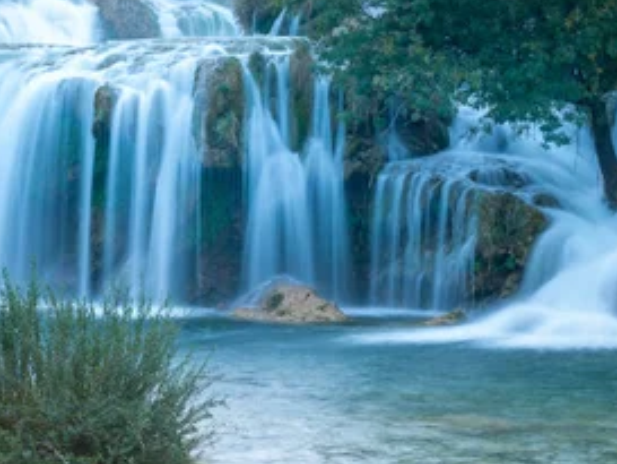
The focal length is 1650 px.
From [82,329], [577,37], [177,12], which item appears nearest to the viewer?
[82,329]

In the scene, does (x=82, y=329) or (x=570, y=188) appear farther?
(x=570, y=188)

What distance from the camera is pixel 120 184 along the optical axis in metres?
22.5

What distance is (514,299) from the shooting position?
2010 cm

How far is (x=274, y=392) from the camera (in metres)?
14.6

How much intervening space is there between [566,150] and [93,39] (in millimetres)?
11194

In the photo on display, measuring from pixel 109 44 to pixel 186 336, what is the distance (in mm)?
8544

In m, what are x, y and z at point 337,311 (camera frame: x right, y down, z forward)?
(0.36, 0.97, 20.30)

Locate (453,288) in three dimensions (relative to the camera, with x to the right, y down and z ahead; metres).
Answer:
(1.80, 0.71, 20.81)

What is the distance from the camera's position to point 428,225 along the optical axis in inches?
844

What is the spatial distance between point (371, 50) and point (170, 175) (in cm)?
341

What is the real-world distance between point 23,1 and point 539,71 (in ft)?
48.5

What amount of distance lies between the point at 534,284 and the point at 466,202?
1.55m

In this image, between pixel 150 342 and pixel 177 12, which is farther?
pixel 177 12

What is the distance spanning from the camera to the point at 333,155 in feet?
73.4

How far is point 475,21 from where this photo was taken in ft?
67.3

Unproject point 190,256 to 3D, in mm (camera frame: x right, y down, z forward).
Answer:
(-1555, 329, 21850)

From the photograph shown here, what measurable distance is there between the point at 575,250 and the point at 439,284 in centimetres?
191

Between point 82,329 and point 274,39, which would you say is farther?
point 274,39

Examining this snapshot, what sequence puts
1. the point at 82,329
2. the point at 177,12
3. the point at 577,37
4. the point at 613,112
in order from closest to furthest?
the point at 82,329, the point at 577,37, the point at 613,112, the point at 177,12

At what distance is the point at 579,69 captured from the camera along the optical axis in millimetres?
20232

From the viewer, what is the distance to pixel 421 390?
14.6m

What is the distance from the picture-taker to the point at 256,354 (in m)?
17.1
